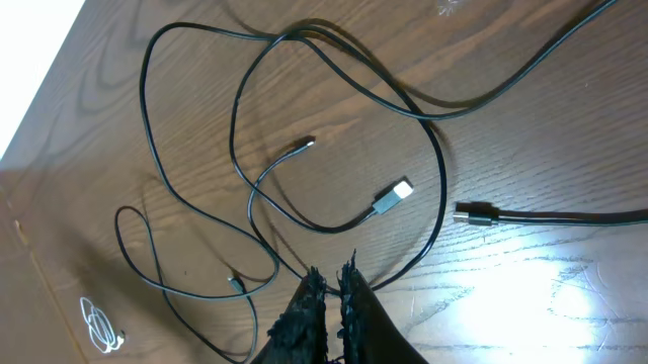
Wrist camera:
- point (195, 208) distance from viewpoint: 18.0 inches
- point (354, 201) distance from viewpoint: 13.1 inches
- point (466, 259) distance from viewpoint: 11.4 inches
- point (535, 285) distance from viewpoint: 10.5 inches
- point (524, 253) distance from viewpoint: 10.4 inches
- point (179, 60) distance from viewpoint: 15.9 inches
